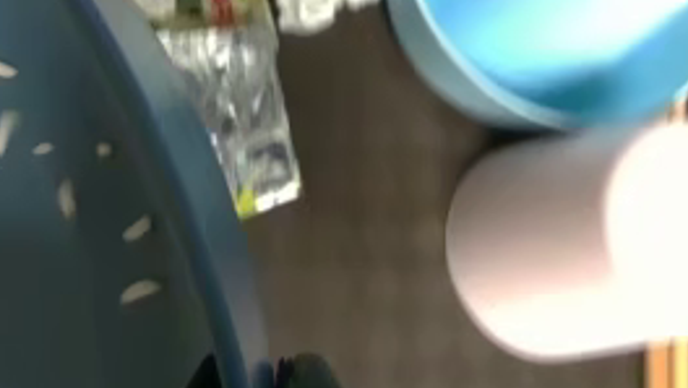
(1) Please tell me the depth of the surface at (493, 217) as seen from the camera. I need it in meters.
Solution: Somewhere near 0.280m.
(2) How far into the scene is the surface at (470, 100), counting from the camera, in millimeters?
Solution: About 284mm from the camera.
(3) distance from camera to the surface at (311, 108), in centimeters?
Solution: Roughly 29.7cm.
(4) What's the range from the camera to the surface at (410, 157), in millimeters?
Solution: I'd estimate 305mm.
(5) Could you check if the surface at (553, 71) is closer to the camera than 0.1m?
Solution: No.
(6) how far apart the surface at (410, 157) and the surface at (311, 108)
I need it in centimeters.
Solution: Somewhere around 3.9cm.
